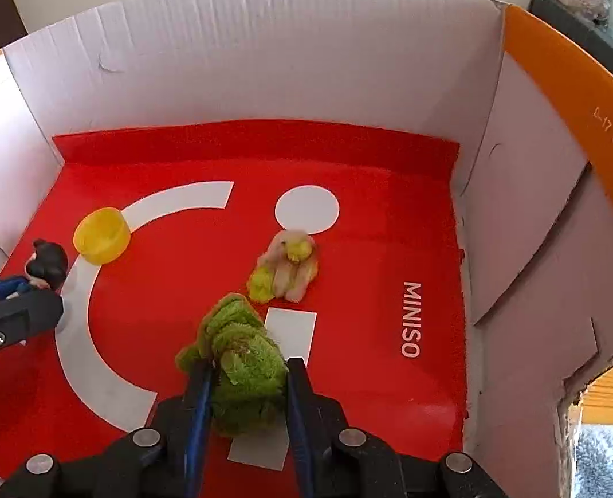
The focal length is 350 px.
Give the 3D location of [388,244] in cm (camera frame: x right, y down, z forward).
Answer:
(3.8, -0.2, 16.2)

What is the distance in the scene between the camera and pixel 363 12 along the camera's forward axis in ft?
0.419

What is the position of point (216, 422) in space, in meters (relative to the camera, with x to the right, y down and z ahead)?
(-0.027, 0.056, 0.101)

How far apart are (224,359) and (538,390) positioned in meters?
0.099

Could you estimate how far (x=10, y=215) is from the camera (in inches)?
6.54

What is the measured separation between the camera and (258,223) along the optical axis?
173mm

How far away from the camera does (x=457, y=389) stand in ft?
0.394

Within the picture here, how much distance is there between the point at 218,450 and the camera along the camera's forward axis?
10.7 cm

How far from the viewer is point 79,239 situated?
0.509ft

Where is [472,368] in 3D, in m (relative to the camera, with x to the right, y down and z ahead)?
(0.068, 0.045, 0.125)

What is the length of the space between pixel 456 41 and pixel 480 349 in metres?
0.129

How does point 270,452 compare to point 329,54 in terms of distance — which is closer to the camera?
point 270,452

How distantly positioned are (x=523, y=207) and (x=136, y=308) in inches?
6.56

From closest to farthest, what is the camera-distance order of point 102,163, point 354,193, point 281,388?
point 281,388 → point 354,193 → point 102,163

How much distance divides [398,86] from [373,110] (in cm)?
1.9

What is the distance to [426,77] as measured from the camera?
0.144 m

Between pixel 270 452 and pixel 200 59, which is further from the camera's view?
pixel 200 59

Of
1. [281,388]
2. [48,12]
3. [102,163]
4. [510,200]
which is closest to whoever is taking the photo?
[281,388]

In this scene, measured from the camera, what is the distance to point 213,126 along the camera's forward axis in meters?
0.182

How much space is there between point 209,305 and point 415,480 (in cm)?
11.0

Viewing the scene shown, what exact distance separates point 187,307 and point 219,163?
0.304 feet

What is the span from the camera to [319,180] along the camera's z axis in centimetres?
18.7

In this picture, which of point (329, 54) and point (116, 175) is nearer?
point (329, 54)
